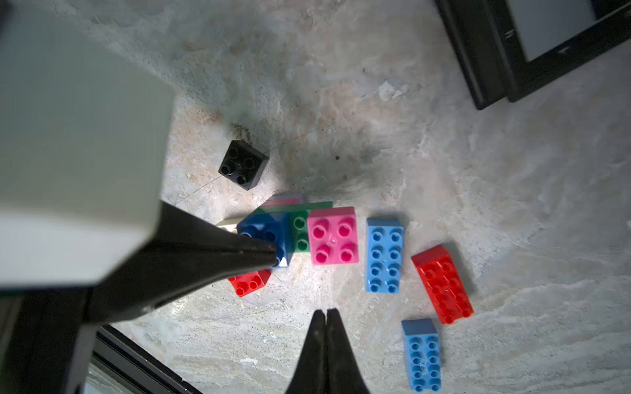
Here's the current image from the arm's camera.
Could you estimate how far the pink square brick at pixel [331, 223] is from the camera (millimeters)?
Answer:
139 millimetres.
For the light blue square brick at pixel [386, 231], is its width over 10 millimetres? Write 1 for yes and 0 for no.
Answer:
1
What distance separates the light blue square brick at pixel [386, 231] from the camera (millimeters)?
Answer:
199 millimetres.
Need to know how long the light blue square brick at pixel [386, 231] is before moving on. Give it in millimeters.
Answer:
66 millimetres.
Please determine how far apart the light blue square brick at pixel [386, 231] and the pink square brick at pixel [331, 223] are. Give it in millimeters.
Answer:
80 millimetres.
